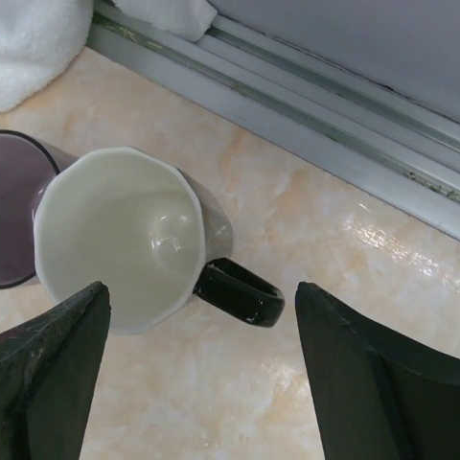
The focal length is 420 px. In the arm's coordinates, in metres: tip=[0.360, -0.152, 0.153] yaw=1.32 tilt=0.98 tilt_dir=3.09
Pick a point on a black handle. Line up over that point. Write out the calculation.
Black handle: at (231, 287)
Going straight down, the gripper lands at: (228, 285)
Offset right in the image ~ 0.001 m
Offset up in the image ~ -0.001 m
Image right, in the arm's axes = (cos(yaw), sin(yaw)) = (cos(1.32), sin(1.32)) = (0.248, 0.969)
Image up, in the arm's axes = (-sin(yaw), cos(yaw)) = (-0.969, 0.248)
Move = offset right * image right + offset up * image up = 0.001 * (0.248, 0.969) + (-0.001) * (-0.969, 0.248) = (0.001, 0.001) m
Goal = tip + move = (0.360, -0.152) + (0.001, 0.001) = (0.361, -0.151) m
Length of the move = sqrt(0.001**2 + 0.001**2) = 0.001 m
Lined up already (within 0.02 m)? 0.001 < 0.02, so yes
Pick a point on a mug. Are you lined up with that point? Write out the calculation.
Mug: at (135, 232)
Going straight down, the gripper lands at: (228, 285)
Offset right in the image ~ -0.088 m
Offset up in the image ~ 0.032 m
Image right, in the arm's axes = (cos(yaw), sin(yaw)) = (cos(1.32), sin(1.32)) = (0.248, 0.969)
Image up, in the arm's axes = (-sin(yaw), cos(yaw)) = (-0.969, 0.248)
Move = offset right * image right + offset up * image up = -0.088 * (0.248, 0.969) + 0.032 * (-0.969, 0.248) = (-0.053, -0.077) m
Goal = tip + move = (0.360, -0.152) + (-0.053, -0.077) = (0.307, -0.229) m
Length of the move = sqrt((-0.053)**2 + (-0.077)**2) = 0.093 m
Lined up (within 0.02 m)? 0.093 >= 0.02, so no
